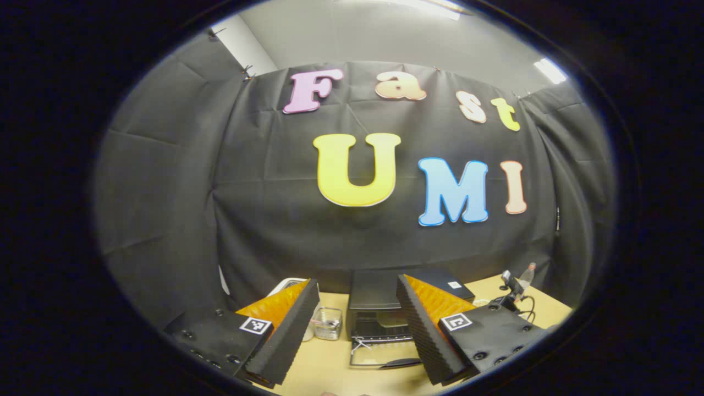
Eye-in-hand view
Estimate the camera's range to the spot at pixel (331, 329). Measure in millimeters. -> 360 millimeters
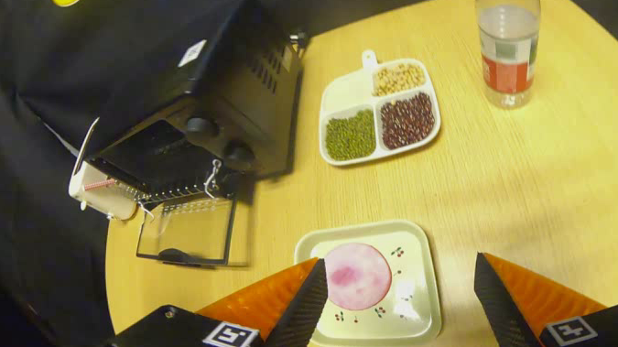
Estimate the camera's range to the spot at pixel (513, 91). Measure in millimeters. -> 250 millimeters
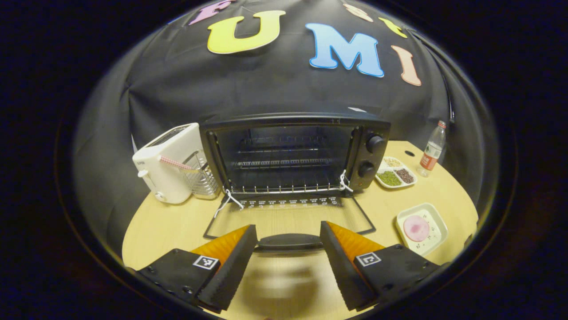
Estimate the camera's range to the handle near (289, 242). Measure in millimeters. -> 206 millimeters
